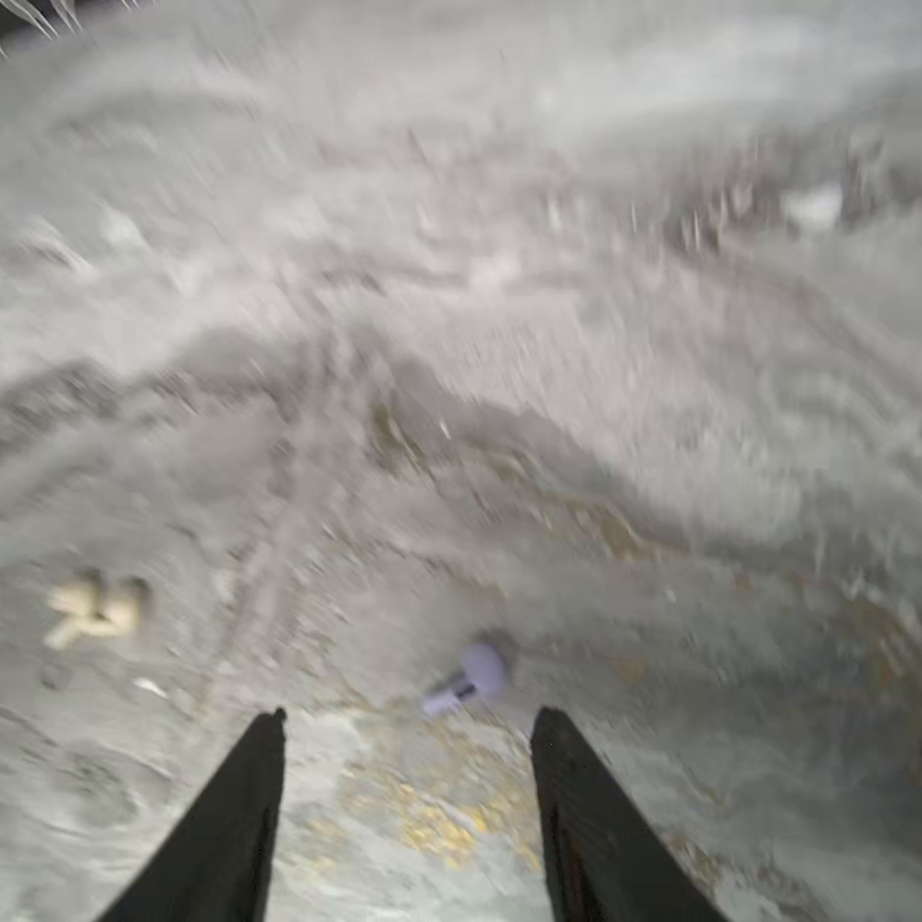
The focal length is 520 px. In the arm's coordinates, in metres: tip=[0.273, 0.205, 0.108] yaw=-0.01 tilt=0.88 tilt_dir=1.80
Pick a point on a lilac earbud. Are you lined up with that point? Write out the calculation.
Lilac earbud: pixel (483, 667)
Going straight down, the gripper lands at: (478, 705)
Offset right in the image ~ 0.003 m
Offset up in the image ~ 0.012 m
Image right, in the arm's axes = (cos(yaw), sin(yaw)) = (cos(-0.01), sin(-0.01)) = (1.000, -0.010)
Image up, in the arm's axes = (-sin(yaw), cos(yaw)) = (0.010, 1.000)
Move = offset right * image right + offset up * image up = 0.003 * (1.000, -0.010) + 0.012 * (0.010, 1.000) = (0.003, 0.012) m
New position = tip + move = (0.273, 0.205) + (0.003, 0.012) = (0.276, 0.217) m
Length of the move = sqrt(0.003**2 + 0.012**2) = 0.012 m
Lined up (within 0.02 m)? 0.012 < 0.02, so yes
